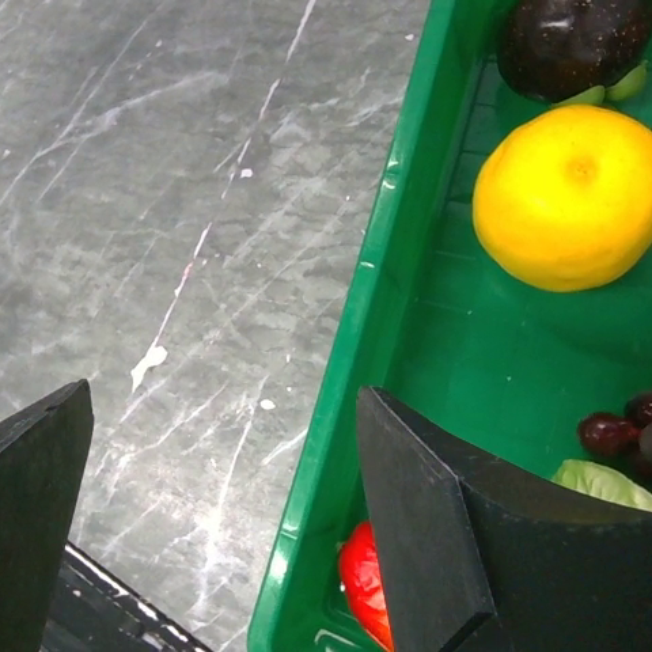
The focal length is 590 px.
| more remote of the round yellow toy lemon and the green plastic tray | The green plastic tray |
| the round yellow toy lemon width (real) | 2.8 in |
